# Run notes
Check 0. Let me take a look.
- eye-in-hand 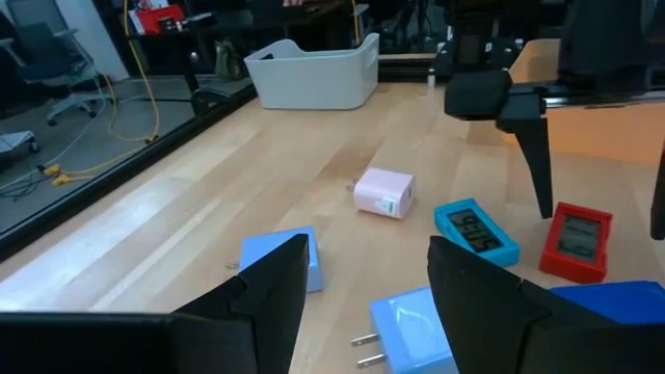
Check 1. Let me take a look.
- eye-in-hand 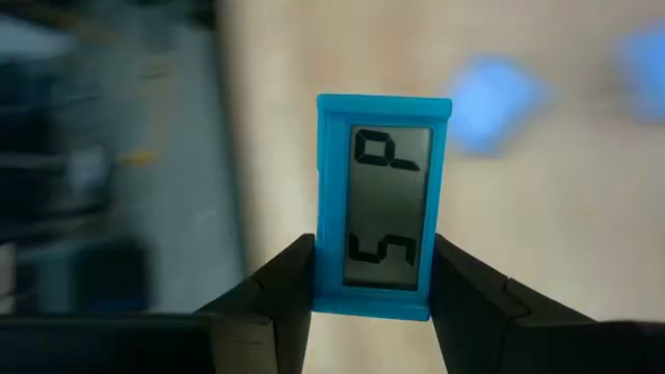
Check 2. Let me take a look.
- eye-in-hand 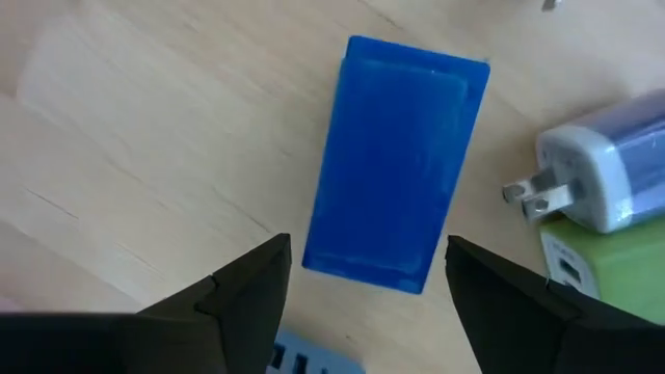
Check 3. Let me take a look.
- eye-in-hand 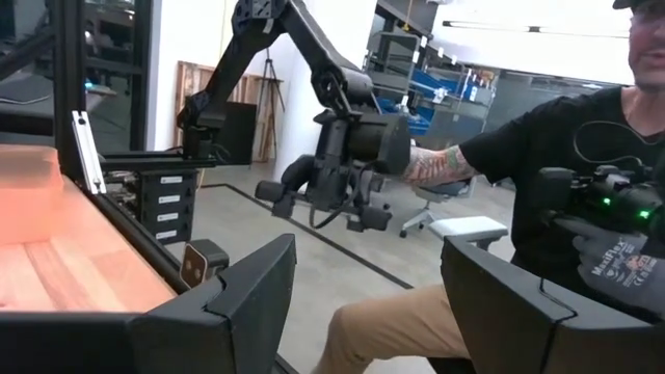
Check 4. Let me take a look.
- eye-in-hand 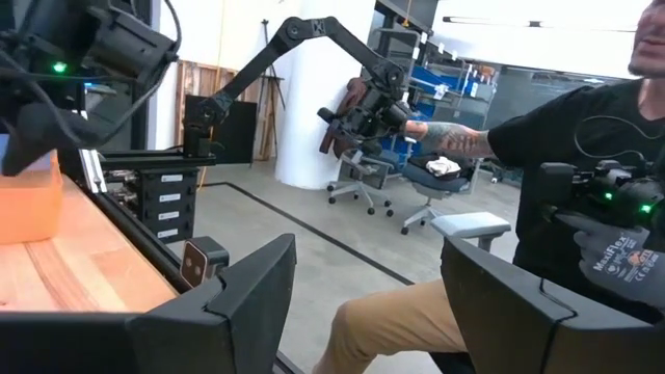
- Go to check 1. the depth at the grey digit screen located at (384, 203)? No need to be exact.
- About 88 mm
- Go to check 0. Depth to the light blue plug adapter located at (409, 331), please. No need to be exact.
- About 179 mm
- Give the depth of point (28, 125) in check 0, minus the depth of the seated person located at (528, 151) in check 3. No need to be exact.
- 2701 mm
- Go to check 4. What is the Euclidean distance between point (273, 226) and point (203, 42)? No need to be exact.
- About 2059 mm
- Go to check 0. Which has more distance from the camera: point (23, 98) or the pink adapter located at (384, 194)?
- Point (23, 98)
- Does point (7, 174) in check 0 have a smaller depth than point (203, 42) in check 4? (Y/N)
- Y
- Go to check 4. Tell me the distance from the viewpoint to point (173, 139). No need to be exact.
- About 3401 mm
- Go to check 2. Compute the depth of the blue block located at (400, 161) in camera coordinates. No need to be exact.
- About 84 mm
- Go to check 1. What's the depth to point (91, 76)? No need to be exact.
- About 3450 mm
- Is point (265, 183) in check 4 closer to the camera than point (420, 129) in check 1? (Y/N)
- N
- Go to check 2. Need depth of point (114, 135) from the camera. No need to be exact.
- About 119 mm
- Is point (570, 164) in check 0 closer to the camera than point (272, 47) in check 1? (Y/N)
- Y
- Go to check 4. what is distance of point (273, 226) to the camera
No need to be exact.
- About 2570 mm
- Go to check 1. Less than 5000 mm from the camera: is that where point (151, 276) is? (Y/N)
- Y
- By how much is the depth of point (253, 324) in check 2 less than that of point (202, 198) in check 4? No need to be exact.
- 2769 mm
